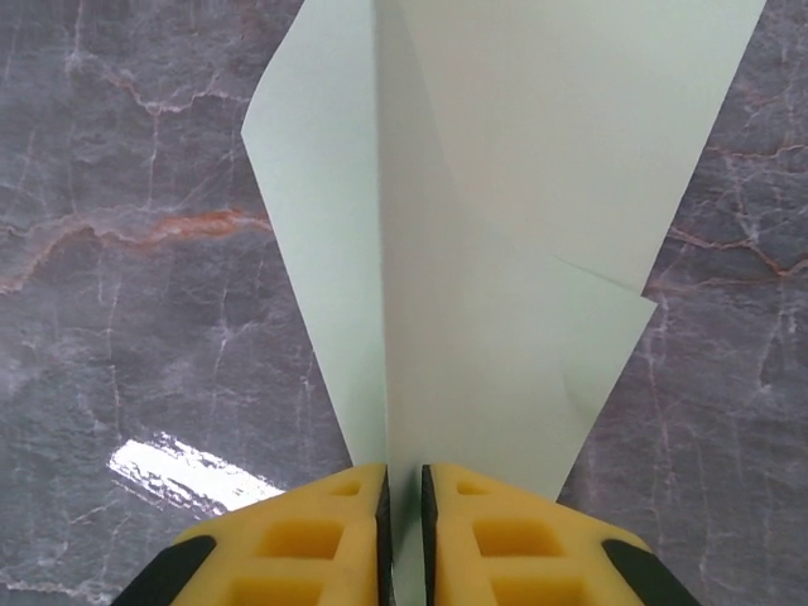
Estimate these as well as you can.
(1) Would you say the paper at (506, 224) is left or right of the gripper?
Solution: right
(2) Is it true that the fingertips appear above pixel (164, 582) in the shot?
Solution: yes
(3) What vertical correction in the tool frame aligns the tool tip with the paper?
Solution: 4.2 centimeters up
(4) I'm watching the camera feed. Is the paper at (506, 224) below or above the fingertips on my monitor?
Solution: above
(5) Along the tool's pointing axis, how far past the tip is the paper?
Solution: 3.1 centimeters
